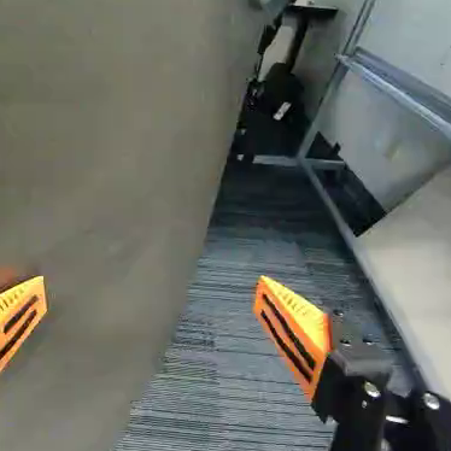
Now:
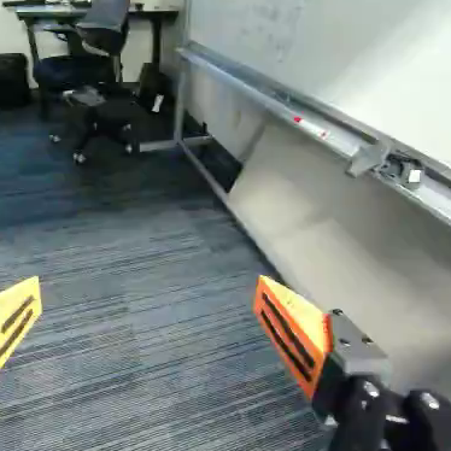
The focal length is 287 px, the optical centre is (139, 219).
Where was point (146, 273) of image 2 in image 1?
[240, 308]
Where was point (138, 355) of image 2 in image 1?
[218, 404]
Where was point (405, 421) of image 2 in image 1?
on the gripper
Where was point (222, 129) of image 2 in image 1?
[362, 157]
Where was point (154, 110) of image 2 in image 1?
[276, 118]
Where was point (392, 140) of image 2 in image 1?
out of view
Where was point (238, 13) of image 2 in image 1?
[448, 27]
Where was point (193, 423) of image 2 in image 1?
out of view
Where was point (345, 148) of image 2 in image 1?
out of view
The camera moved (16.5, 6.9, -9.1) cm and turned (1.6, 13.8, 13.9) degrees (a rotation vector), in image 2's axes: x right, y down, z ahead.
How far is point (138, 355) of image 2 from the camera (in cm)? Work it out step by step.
In image 1: (218, 404)
Lens distortion: small
Without the rotation = (218, 404) rotated by (-1.6, -13.8, -13.9) degrees = (189, 390)
Shift in x = 189 - 138 = 51 px
Pixels from centre = 189 - 139 = 50 px
Depth = (focal length · move right - pixels from centre · move ahead) / shift = (287 · 16.5 - 50 · (-9.1)) / 51 = (4735.5 - (-455)) / 51 = 5190.5 / 51 = 101.8 cm
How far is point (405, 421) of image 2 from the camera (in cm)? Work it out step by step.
In image 1: it moves with the camera, so can't triangulate
Depth ≈ 9.8 cm
